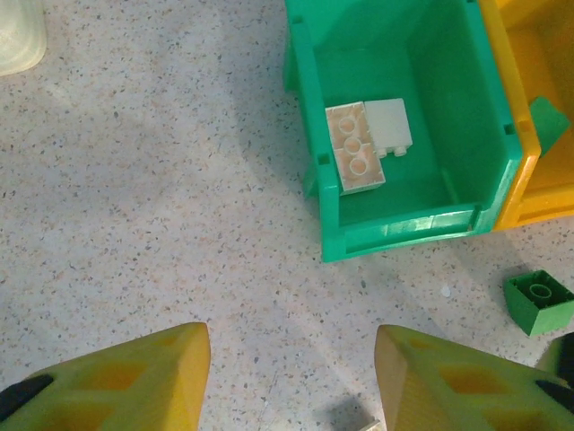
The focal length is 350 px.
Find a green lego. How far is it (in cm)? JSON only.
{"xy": [539, 303], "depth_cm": 24.2}
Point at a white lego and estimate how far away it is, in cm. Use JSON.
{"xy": [387, 120], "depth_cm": 26.4}
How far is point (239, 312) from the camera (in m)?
0.252
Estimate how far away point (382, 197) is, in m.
0.270
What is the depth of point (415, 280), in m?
0.263
